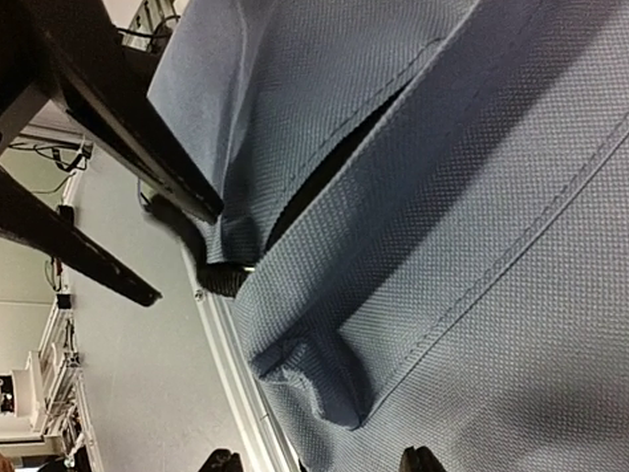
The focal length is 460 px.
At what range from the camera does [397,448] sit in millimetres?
123

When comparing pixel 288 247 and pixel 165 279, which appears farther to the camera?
pixel 165 279

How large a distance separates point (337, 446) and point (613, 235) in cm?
10.9

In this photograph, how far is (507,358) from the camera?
0.097 m

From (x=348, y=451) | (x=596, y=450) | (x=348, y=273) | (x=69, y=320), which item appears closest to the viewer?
(x=596, y=450)

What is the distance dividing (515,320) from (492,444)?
33 millimetres

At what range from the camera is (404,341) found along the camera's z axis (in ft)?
0.389

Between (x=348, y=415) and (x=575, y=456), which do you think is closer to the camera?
(x=575, y=456)

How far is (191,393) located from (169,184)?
0.338 m

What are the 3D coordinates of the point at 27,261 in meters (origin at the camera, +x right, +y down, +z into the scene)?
(-1.087, 0.097, 1.498)

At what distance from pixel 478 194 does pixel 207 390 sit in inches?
13.27

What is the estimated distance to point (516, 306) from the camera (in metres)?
0.097

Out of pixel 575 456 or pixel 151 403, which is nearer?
pixel 575 456

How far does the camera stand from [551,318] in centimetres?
9.1

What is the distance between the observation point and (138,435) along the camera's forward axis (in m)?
0.487

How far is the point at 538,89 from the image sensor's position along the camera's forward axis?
93mm

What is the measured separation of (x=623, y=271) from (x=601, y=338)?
0.015m

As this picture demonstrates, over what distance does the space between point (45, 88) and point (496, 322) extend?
14.6cm

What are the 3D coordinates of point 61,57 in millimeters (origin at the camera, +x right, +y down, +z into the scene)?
(-57, -40, 88)

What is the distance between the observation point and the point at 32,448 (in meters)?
3.107

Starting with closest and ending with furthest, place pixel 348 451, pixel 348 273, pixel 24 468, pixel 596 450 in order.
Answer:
pixel 596 450 → pixel 348 273 → pixel 348 451 → pixel 24 468

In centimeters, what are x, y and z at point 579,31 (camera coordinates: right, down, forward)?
(6.1, -4.7, 8.6)

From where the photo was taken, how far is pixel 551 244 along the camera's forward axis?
0.093 meters
